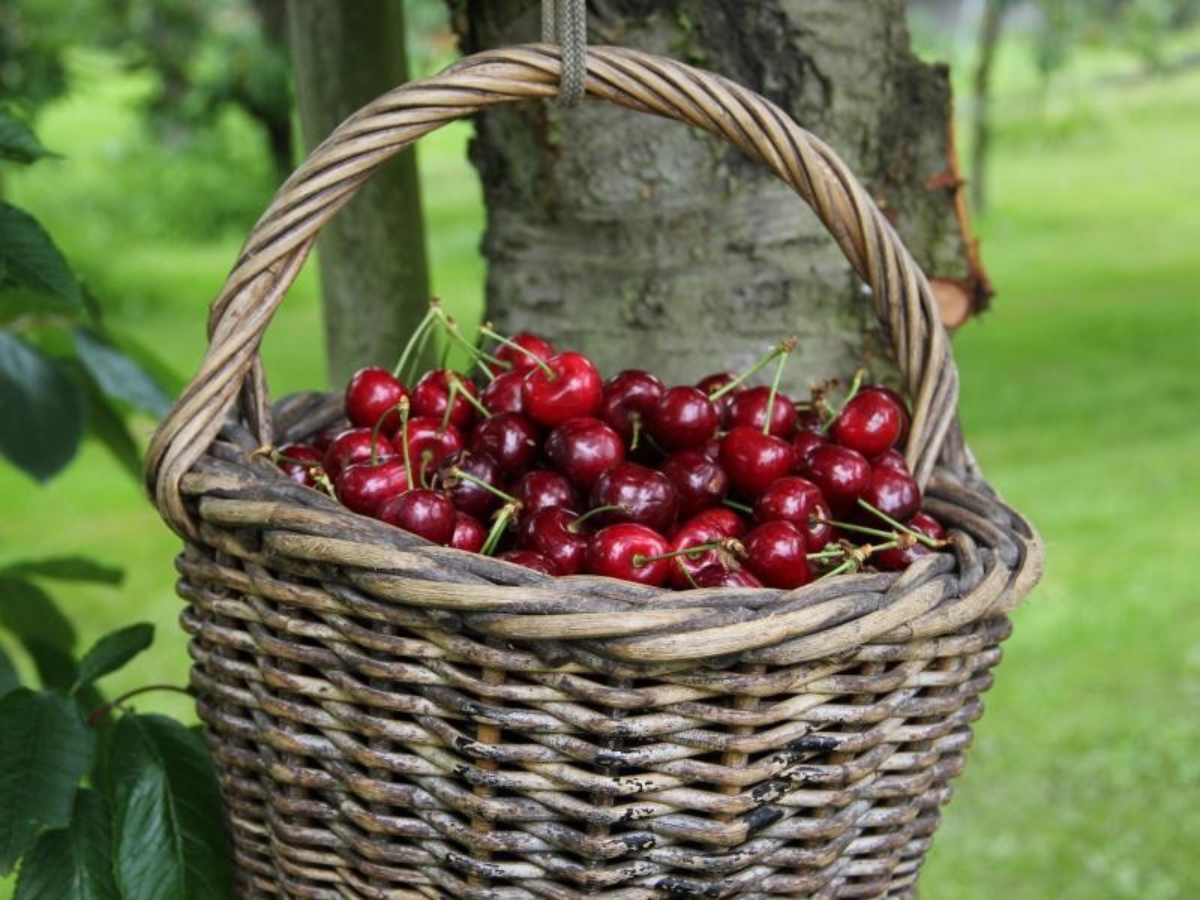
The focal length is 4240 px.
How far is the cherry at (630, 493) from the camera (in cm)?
131.0
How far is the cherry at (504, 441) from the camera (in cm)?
136.3
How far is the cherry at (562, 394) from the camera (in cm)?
136.2
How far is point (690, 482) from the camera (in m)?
1.34
